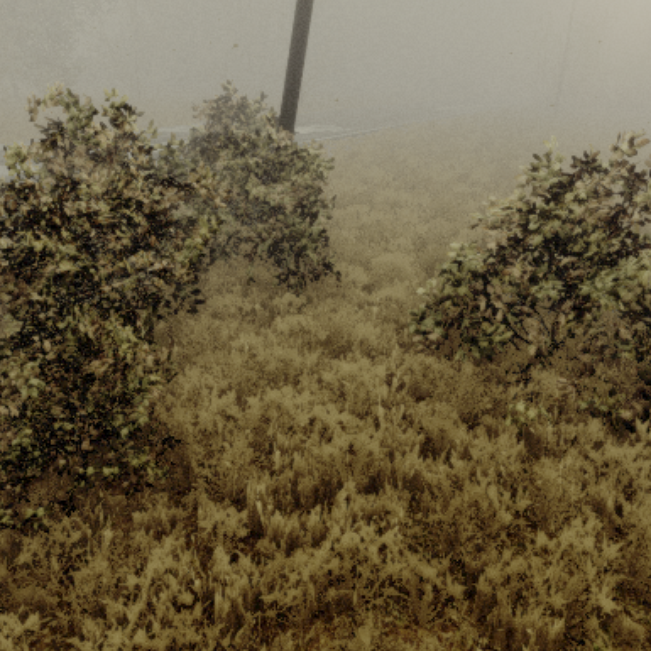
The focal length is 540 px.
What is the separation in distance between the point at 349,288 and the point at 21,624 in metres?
6.23

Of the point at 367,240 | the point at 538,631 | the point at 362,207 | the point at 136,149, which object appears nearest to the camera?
the point at 136,149

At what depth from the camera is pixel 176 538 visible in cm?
457

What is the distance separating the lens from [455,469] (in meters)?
5.09

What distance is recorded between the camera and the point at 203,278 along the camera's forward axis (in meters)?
8.54

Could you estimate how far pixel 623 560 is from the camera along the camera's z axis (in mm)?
4140

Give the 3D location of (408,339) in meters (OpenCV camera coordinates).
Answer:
(1.11, 0.14, 7.22)

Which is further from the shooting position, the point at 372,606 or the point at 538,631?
the point at 372,606

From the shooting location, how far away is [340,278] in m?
8.20

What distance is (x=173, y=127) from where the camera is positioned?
24.6m

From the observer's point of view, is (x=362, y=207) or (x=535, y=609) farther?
(x=362, y=207)

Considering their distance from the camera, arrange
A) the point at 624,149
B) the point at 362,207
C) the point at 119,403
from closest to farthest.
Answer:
the point at 119,403 < the point at 624,149 < the point at 362,207

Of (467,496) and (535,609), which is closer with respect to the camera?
(535,609)

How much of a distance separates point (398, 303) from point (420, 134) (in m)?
20.1

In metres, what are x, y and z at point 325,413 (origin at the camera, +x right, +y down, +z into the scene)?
(0.01, 0.80, 5.34)

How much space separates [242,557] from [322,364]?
2850 mm

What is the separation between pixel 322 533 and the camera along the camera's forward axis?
4442 millimetres

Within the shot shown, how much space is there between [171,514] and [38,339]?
1.92 metres

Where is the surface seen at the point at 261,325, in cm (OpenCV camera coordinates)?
(-90, -5, 788)

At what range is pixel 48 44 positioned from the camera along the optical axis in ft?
93.8

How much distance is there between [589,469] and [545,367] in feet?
4.97
